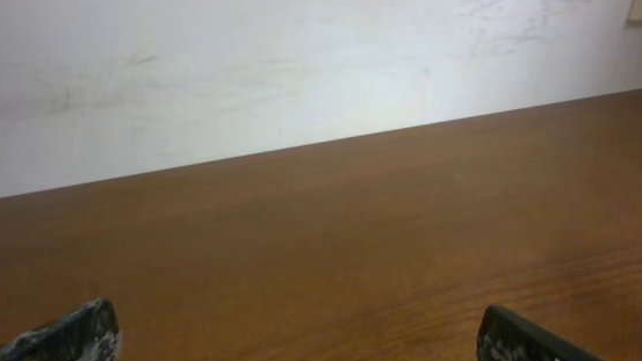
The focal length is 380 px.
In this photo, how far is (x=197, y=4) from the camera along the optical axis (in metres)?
0.516

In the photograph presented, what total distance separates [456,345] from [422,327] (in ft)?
0.094

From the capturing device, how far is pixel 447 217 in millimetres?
441

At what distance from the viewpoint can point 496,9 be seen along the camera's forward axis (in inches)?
25.60

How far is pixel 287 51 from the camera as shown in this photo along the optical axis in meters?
0.579

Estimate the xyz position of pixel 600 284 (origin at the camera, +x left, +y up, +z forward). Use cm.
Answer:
(-24.6, -9.2, 33.7)

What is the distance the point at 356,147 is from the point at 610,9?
54.5cm

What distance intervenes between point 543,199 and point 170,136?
0.528 m

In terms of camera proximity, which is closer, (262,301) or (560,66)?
(262,301)

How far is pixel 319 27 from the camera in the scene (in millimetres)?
578

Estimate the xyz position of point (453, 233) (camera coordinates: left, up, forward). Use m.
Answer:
(-0.143, -0.058, 0.414)

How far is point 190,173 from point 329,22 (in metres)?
0.314

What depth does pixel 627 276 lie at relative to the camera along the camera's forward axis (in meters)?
0.344

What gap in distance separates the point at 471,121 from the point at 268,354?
0.584m

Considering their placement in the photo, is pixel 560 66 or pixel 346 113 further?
pixel 560 66

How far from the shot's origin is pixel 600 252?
376 mm

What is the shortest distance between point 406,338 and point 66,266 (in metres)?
0.358

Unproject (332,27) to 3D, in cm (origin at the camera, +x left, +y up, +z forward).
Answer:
(-1.7, 23.5, 58.4)

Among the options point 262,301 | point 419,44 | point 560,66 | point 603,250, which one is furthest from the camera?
point 560,66

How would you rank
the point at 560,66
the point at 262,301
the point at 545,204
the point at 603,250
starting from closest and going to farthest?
the point at 262,301 < the point at 603,250 < the point at 545,204 < the point at 560,66

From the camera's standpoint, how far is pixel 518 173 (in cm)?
52.6

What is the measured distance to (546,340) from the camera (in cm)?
7.5

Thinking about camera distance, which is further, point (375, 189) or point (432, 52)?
point (432, 52)
